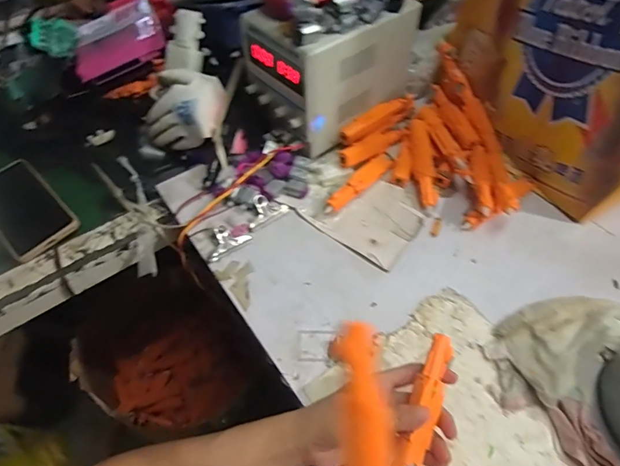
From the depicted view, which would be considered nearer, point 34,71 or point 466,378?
point 466,378

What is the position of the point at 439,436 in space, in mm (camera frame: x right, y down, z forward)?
(108, 169, 333)

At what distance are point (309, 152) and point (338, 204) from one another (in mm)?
83

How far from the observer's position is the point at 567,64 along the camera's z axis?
42.3 centimetres

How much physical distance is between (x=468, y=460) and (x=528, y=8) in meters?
0.468

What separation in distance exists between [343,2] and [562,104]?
270mm

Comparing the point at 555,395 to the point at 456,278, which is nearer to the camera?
the point at 555,395

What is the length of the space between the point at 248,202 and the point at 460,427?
13.11 inches

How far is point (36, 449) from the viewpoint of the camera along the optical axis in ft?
2.458

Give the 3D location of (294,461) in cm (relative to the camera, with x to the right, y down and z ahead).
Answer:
(-1.4, 19.6, 34.5)

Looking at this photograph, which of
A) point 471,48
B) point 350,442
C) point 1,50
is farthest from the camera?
point 1,50

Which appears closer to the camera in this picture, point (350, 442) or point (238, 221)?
point (350, 442)

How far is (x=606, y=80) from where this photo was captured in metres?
0.397

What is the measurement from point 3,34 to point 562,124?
0.887 metres

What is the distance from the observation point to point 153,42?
57.4cm

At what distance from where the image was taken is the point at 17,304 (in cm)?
45.2

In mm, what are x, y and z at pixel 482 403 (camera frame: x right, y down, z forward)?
(171, 169, 397)

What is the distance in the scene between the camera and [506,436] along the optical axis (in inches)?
15.05

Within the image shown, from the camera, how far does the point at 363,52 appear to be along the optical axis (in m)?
0.467

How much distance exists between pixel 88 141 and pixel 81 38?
0.191 meters

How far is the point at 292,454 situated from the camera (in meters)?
0.344

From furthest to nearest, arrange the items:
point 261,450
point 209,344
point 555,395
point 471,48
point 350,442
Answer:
point 209,344
point 471,48
point 555,395
point 261,450
point 350,442

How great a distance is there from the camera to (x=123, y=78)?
0.581 m
